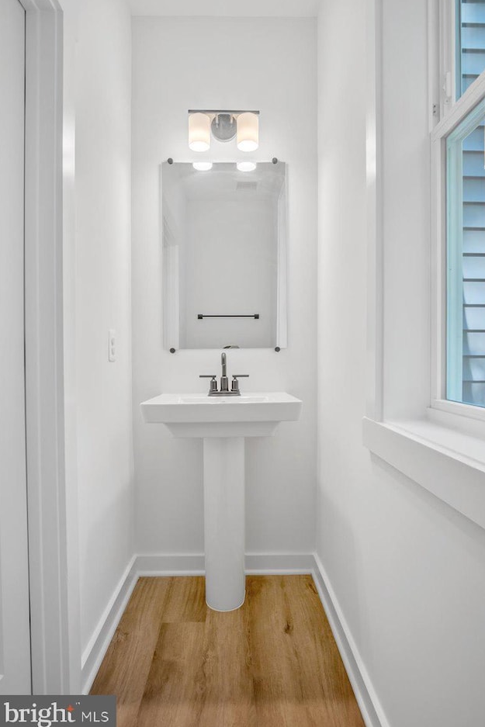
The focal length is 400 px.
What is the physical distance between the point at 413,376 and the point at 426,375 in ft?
0.12

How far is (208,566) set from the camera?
1.67 m

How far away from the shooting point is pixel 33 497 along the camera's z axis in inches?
41.5

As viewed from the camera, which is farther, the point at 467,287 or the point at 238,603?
the point at 238,603

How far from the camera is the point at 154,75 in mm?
1937

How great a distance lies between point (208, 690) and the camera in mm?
1257

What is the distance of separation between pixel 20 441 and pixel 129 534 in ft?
3.51

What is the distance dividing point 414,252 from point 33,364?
1035mm

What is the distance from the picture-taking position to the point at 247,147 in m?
1.90

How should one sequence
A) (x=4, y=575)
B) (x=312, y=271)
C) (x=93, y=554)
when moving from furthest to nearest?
(x=312, y=271)
(x=93, y=554)
(x=4, y=575)

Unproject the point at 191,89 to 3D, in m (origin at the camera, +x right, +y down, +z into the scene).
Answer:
(-0.25, -1.32, 1.94)

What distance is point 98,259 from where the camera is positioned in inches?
57.1

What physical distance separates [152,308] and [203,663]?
4.77 ft

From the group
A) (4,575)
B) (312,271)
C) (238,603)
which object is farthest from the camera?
(312,271)

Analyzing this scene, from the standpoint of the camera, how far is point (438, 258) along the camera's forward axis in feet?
3.38

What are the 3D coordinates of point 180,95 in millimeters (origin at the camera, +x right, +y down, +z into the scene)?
(-299, -1293, 1939)

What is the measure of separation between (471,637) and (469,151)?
0.98 meters

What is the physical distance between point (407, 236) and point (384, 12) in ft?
1.92

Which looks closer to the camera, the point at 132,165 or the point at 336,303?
the point at 336,303

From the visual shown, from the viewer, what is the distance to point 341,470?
59.4 inches

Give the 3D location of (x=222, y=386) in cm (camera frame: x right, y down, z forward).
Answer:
(-10, 11, 191)

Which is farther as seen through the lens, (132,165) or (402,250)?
(132,165)

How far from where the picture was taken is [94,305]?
4.58 ft
